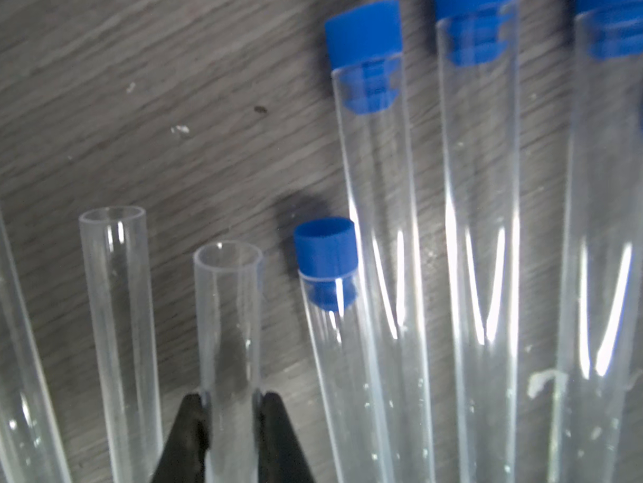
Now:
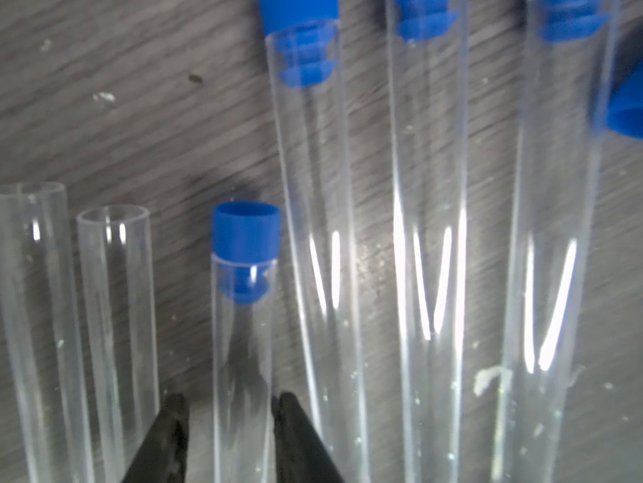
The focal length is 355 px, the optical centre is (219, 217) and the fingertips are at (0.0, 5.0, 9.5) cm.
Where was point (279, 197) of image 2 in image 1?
[339, 212]
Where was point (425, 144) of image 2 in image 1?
[476, 158]
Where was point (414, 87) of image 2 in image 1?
[465, 106]
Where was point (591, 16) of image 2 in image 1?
[641, 34]
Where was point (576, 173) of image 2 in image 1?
[630, 180]
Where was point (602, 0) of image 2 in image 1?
out of view
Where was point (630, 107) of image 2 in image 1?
out of view
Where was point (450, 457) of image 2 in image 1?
[506, 459]
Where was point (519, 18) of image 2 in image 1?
[567, 36]
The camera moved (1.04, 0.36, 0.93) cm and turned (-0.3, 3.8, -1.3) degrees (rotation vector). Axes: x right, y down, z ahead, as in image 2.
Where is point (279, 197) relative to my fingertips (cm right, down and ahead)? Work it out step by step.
Same point in image 1: (339, 212)
Lens distortion: small
Corrected for the turn = (339, 212) rotated by (0.3, -3.8, 1.3) degrees = (313, 213)
Shift in x = 313 - 279 = 34 px
Pixels from centre = 313 - 219 = 94 px
Depth = (focal length * move right - pixels from centre * move ahead) / shift = (355 * 1.04 - 94 * 0.93) / 34 = (369.2 - 87.42) / 34 = 281.78 / 34 = 8.3 cm
Right of the camera = (x - centre x) * depth / focal length = (279 - 219) * 8.3 / 355 = 1.4 cm
Down from the camera = (y - centre y) * depth / focal length = (197 - 217) * 8.3 / 355 = -0.5 cm
Offset = (right, down, depth) - fingertips = (1.4, -0.5, 8.3) - (0.0, 5.0, 9.5) = (1.4, -5.5, -1.2) cm
Is that point where the fingertips would close? no
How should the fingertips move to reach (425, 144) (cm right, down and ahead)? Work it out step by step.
Same point in image 1: (476, 158)
Lens distortion: small
Corrected for the turn = (476, 158) rotated by (0.3, -3.8, 1.3) degrees = (443, 164)
Shift in y = 164 - 144 = 20 px
Pixels from centre = 164 - 217 = -53 px
Depth = (focal length * move down - pixels from centre * move ahead) / shift = (355 * 0.36 - (-53) * 0.93) / 20 = (127.8 - (-49.29)) / 20 = 177.09 / 20 = 8.9 cm
Right of the camera = (x - centre x) * depth / focal length = (425 - 219) * 8.9 / 355 = 5.2 cm
Down from the camera = (y - centre y) * depth / focal length = (144 - 217) * 8.9 / 355 = -1.8 cm
Offset = (right, down, depth) - fingertips = (5.2, -1.8, 8.9) - (0.0, 5.0, 9.5) = (5.2, -6.8, -0.6) cm
Is that point where the fingertips would close? no
